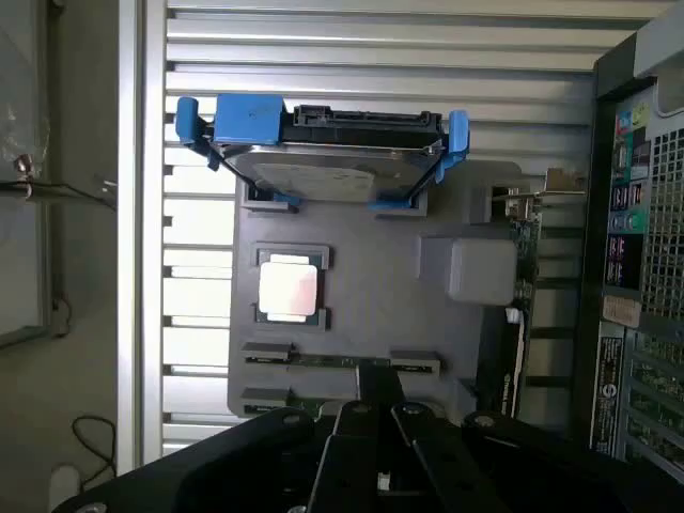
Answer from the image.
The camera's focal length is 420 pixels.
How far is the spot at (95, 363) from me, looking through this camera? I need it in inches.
47.7 in
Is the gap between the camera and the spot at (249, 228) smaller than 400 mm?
Yep
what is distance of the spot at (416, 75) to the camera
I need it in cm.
32.2 cm
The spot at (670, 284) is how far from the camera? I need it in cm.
24.5 cm
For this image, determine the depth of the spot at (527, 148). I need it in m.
0.323 m
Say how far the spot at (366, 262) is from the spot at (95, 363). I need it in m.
1.190 m
